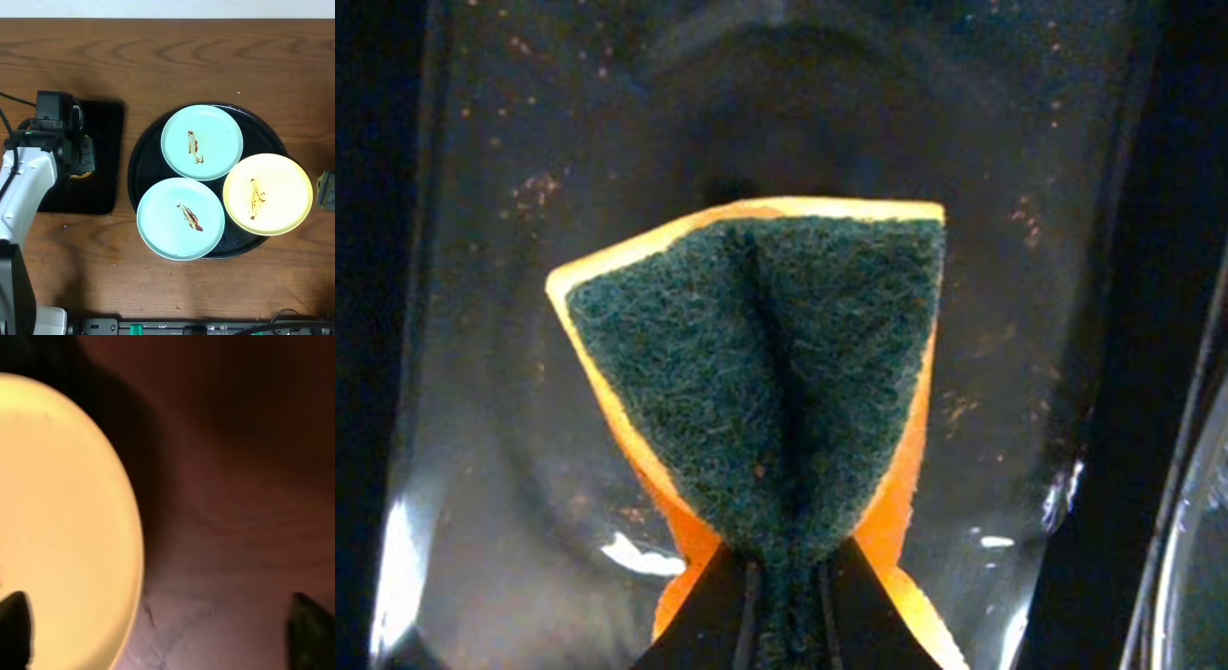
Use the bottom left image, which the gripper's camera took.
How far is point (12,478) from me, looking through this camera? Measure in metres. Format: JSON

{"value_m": 0.225}

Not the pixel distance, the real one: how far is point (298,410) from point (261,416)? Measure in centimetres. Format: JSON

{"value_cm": 2.1}

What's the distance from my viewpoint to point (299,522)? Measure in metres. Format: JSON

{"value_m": 0.226}

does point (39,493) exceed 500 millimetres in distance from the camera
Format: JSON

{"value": false}

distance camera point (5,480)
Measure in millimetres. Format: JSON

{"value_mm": 227}

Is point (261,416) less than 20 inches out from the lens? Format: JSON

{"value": true}

